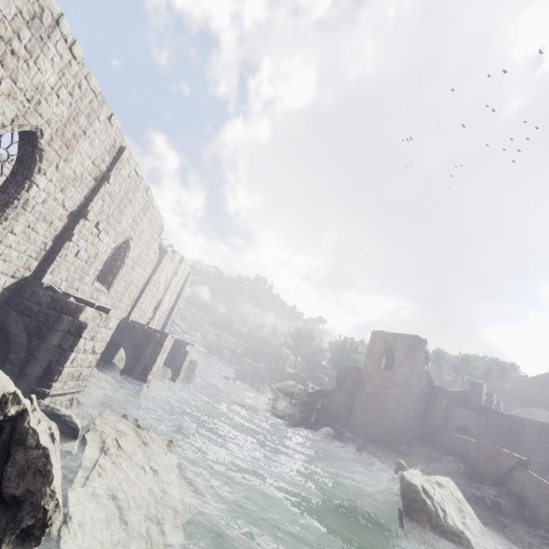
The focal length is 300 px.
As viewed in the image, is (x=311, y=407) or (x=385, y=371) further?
(x=311, y=407)

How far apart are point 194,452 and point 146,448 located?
16.6ft

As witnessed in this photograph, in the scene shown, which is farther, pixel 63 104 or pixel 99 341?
pixel 99 341

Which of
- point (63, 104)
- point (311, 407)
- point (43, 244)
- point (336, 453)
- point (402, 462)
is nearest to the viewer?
point (63, 104)

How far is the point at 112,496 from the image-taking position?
7625mm

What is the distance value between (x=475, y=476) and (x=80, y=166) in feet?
107

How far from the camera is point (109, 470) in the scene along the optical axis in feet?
27.5

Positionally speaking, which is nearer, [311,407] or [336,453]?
[336,453]

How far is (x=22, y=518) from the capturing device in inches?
204

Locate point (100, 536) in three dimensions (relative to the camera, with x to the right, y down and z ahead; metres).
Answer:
(-3.66, 5.52, 6.50)

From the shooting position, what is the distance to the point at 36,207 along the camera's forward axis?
10076mm

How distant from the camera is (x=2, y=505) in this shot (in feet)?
17.5

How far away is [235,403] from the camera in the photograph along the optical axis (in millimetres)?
30799

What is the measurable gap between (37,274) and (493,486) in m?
30.6

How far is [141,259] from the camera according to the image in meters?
19.4

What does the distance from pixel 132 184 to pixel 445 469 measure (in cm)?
3002

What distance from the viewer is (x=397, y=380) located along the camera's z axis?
31.1 meters

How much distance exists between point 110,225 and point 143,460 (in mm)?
10308

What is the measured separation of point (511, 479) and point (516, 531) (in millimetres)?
4203

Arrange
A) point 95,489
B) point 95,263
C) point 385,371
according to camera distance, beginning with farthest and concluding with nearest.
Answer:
point 385,371 > point 95,263 > point 95,489

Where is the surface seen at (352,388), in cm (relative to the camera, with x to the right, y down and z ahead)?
(953, 1389, 3663)

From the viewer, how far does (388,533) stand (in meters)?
13.4

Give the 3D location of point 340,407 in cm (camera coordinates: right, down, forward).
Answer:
(806, 1617, 3675)
